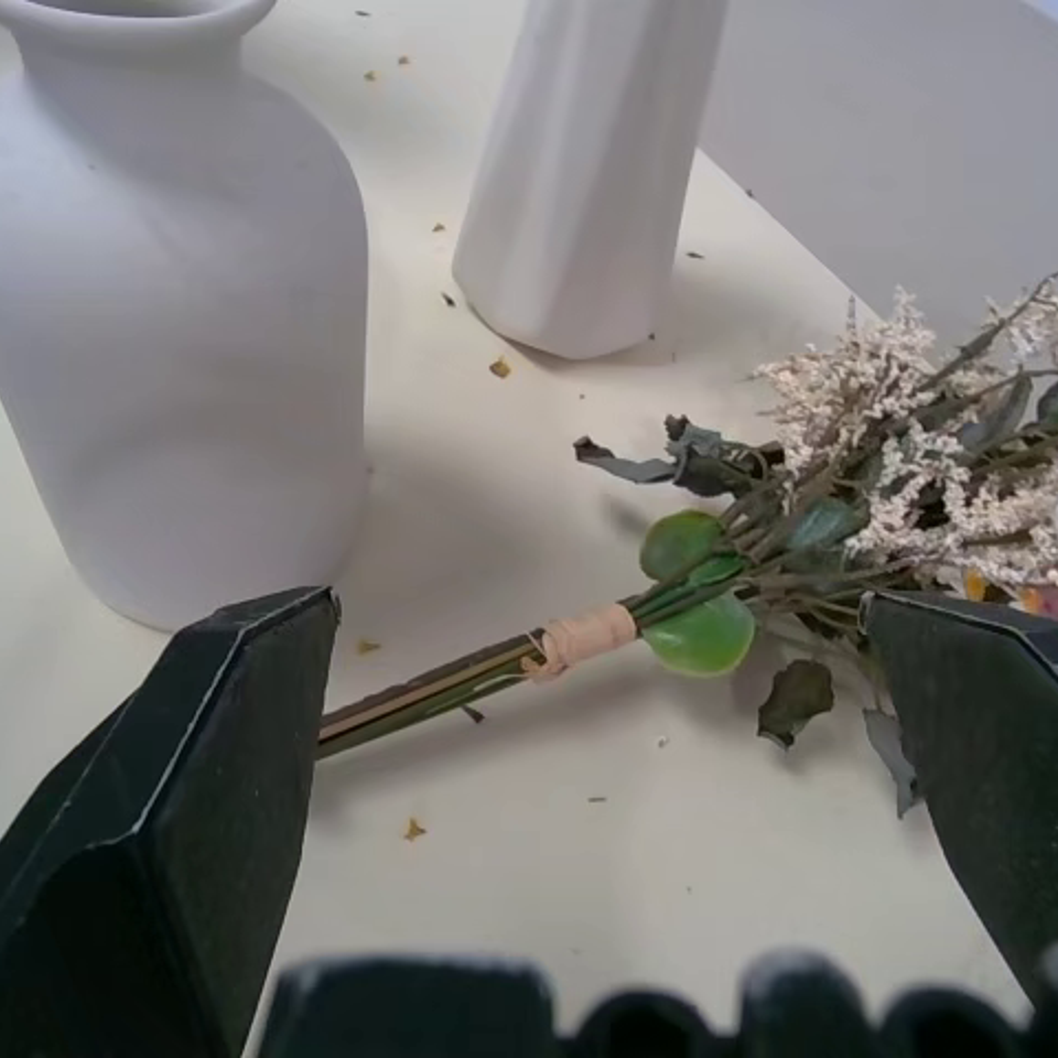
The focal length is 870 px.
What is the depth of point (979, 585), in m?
0.21
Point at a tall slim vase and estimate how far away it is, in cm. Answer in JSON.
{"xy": [567, 243], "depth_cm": 28.3}
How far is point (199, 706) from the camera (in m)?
0.07
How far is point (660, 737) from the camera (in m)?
0.23
